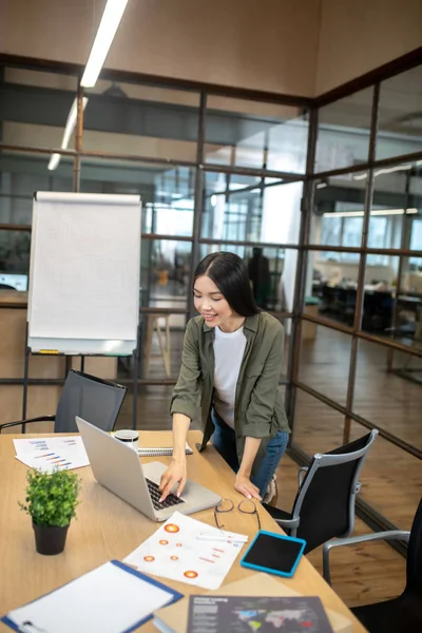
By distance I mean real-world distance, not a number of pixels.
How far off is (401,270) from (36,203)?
2.16 metres

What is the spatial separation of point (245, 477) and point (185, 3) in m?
3.26

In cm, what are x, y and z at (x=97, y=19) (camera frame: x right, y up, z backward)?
(-73, 190, -380)

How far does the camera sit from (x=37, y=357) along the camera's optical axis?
4074 millimetres

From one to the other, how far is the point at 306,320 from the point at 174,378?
1.08 meters

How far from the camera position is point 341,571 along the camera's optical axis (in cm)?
298

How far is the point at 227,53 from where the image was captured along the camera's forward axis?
4078 mm

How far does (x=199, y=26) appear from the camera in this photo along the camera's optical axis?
13.1 ft

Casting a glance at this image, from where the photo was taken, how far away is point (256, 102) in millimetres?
4289

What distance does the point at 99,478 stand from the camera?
1.94 meters

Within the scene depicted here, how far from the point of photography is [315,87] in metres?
4.29

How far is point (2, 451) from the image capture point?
7.38ft

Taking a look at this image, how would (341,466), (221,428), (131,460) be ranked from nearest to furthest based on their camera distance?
1. (131,460)
2. (341,466)
3. (221,428)

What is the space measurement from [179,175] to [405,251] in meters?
1.70

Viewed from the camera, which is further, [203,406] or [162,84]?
[162,84]

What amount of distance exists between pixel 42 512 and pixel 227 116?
3.37 metres

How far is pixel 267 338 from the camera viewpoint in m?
2.18

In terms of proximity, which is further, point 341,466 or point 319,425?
point 319,425

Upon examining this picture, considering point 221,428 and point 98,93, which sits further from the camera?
point 98,93

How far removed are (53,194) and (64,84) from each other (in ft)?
2.78

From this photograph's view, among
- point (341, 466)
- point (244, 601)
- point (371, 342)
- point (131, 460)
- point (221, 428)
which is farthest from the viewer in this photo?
point (371, 342)

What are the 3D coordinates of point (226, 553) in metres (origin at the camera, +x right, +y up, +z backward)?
(0.04, -0.63, -1.57)

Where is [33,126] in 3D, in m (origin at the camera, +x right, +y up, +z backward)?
(-1.15, 1.23, -3.84)
